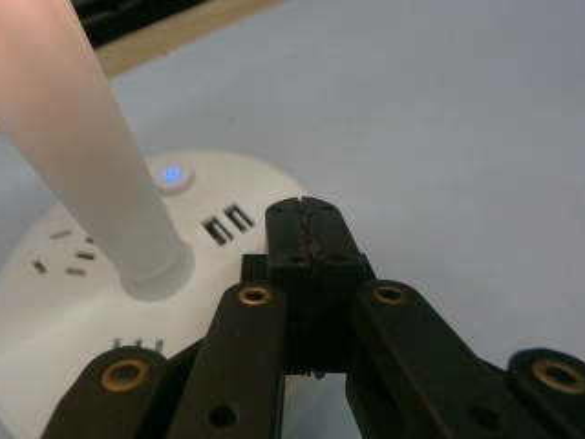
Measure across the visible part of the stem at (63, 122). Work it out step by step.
Real size ≈ 2.2 cm
Edge pixels: (23, 155), (108, 86)
Apparent size = √((108 − 23)² + (155 − 86)²) = 109 px
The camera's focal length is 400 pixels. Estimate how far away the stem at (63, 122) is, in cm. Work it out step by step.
Distance from the camera = focal length × real size ÷ apparent size = 400 × 2.2 ÷ 109 = 8.1 cm
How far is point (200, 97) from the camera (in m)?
0.238
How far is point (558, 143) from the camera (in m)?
0.180
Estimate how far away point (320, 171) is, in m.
0.187
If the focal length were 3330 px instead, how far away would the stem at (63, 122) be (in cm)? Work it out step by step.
Distance from the camera = focal length × real size ÷ apparent size = 3330 × 2.2 ÷ 109 = 67.2 cm
